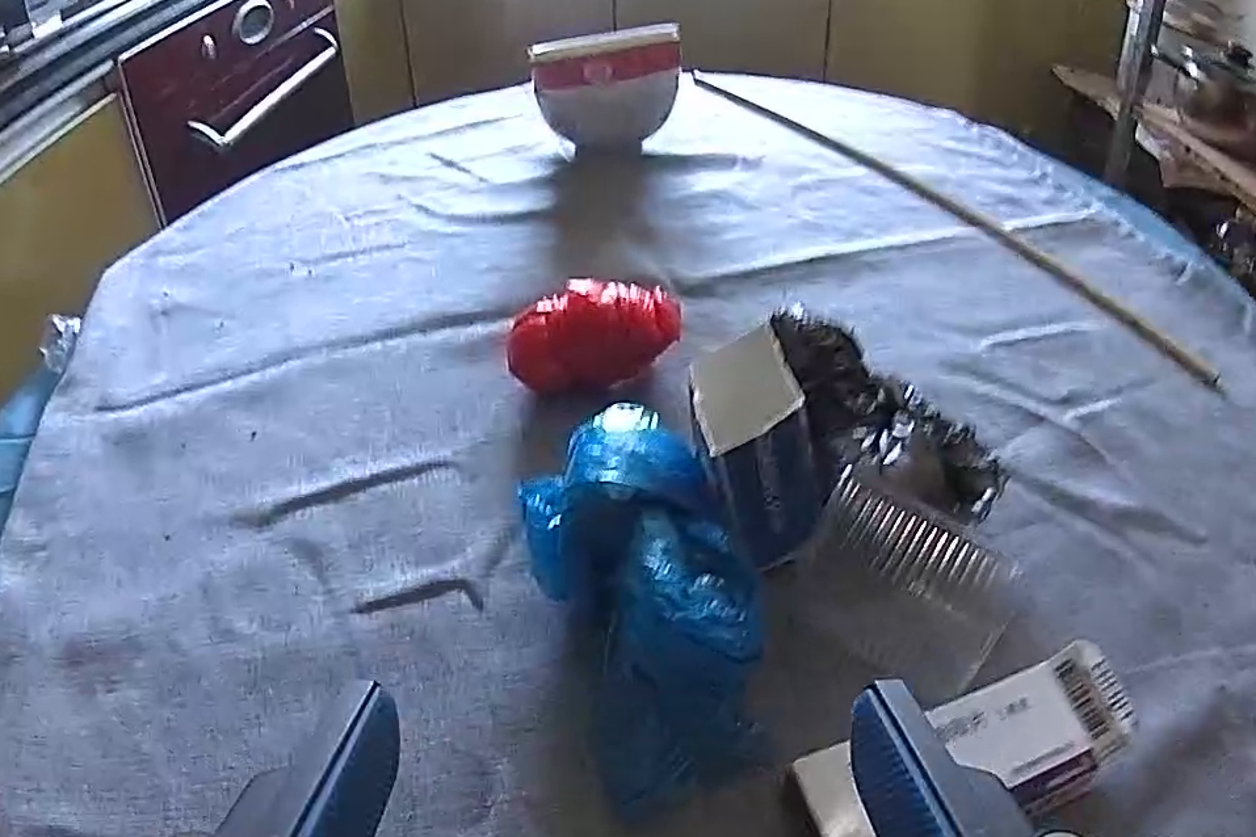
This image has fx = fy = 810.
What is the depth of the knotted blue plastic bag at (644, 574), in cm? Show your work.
True span ≈ 13.0 cm
Edges: (593, 418), (712, 780)
Span in the image = √((712 - 593)² + (780 - 418)²) = 381 px
Distance from the camera = focal length · true span / span in the image = 810 · 13.0 / 381 = 27.6 cm
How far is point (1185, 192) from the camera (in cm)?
103.0
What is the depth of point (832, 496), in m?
0.28
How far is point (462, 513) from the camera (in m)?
0.34
